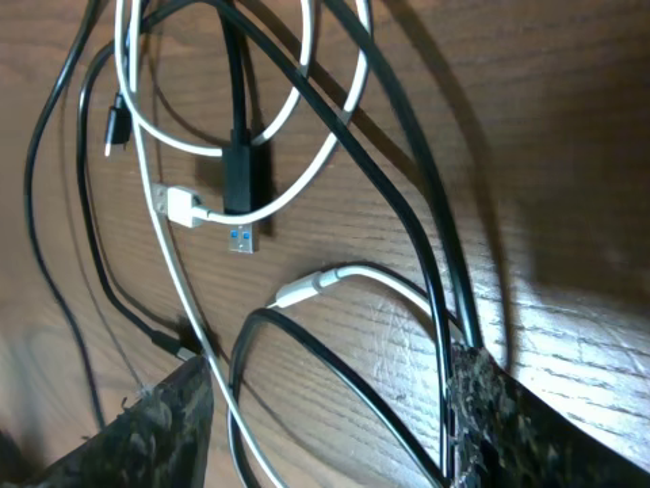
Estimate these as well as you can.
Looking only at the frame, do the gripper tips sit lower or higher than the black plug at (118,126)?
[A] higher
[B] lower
[B] lower
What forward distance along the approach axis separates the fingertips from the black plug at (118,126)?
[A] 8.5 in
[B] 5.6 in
[B] 5.6 in
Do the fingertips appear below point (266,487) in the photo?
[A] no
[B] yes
[A] no
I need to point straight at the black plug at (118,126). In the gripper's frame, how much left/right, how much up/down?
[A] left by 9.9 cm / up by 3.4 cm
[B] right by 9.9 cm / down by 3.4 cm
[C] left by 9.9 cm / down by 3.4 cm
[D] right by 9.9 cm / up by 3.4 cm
[A] left by 9.9 cm / up by 3.4 cm
